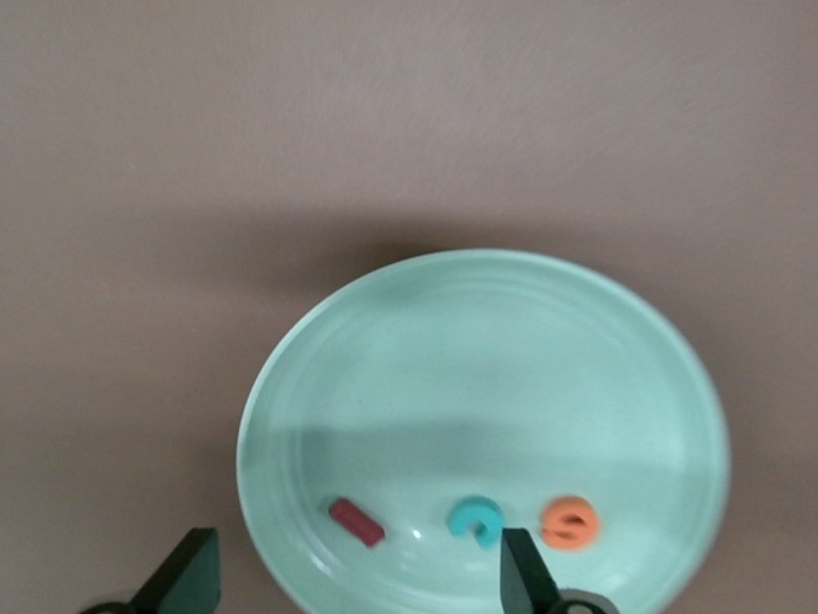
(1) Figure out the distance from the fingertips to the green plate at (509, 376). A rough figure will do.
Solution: The gap is 99 mm.
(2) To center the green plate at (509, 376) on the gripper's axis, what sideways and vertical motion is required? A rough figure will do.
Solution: The gripper should go 59 mm right and 41 mm up.
